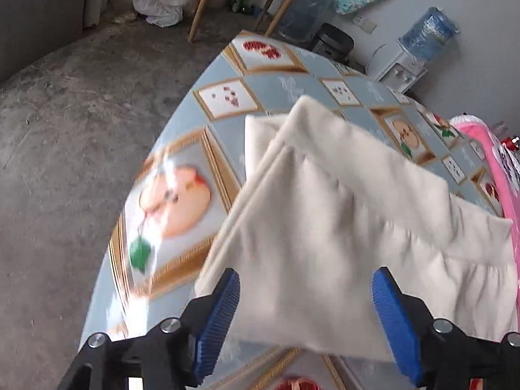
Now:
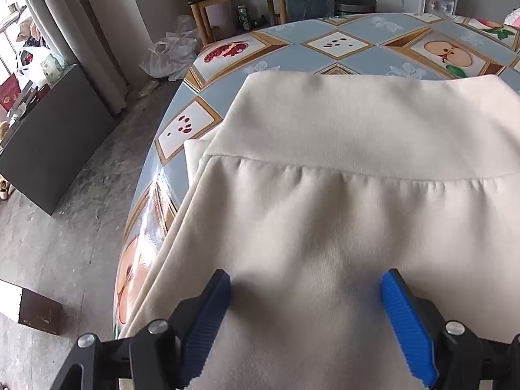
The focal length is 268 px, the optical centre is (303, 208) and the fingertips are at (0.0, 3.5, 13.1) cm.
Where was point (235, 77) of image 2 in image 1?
[273, 79]
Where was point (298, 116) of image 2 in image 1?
[336, 147]
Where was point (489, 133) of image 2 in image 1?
[427, 209]
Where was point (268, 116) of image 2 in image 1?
[318, 134]
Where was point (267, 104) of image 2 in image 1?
[319, 127]
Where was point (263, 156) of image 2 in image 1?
[318, 162]
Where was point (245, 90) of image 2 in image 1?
[302, 107]
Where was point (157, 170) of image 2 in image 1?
[205, 123]
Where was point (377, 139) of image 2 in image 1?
[372, 185]
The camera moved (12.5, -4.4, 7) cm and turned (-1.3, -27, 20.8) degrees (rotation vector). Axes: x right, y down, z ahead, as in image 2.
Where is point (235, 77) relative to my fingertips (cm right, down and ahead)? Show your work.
Same point in image 1: (273, 79)
Lens distortion: large, but it mostly cancels out here
With the camera's turn undone = (273, 79) rotated by (1.3, 27, -20.8) degrees = (353, 65)
Disparity in x = 353 - 235 = 118 px
Pixels from centre = 353 - 303 = 50 px
Depth = (focal length × move right - pixels from centre × move ahead) / disparity = (268 × 12.5 - 50 × 7) / 118 = (3350 - 350) / 118 = 3000 / 118 = 25.4 cm
Right of the camera ≈ -7.2 cm
Down from the camera ≈ -14.0 cm
From the fingertips = (right, down, depth) - fingertips = (-7.2, -14.0, 25.4) - (0.0, 3.5, 13.1) = (-7.2, -17.5, 12.3) cm
Would the fingertips close on that exact spot? no
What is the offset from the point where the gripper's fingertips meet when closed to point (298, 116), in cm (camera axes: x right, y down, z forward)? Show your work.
Same point in image 1: (336, 147)
Lens distortion: small
With the camera's turn undone = (336, 147) rotated by (1.3, 27, -20.8) degrees = (449, 95)
Disparity in x = 449 - 298 = 151 px
Pixels from centre = 449 - 303 = 146 px
Depth = (focal length × move right - pixels from centre × move ahead) / disparity = (268 × 12.5 - 146 × 7) / 151 = (3350 - 1022) / 151 = 2328 / 151 = 15.4 cm
Right of the camera ≈ -0.3 cm
Down from the camera ≈ -5.5 cm
From the fingertips = (right, down, depth) - fingertips = (-0.3, -5.5, 15.4) - (0.0, 3.5, 13.1) = (-0.3, -9.0, 2.3) cm
Would the fingertips close on that exact spot? no
